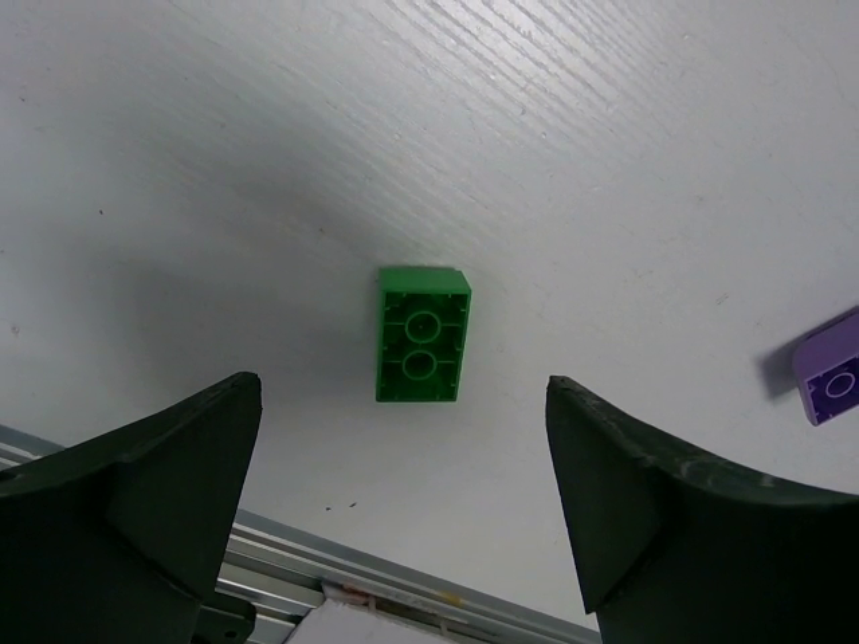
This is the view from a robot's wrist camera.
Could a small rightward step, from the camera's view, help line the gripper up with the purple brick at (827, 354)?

yes

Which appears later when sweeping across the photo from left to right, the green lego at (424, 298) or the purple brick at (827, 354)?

the purple brick

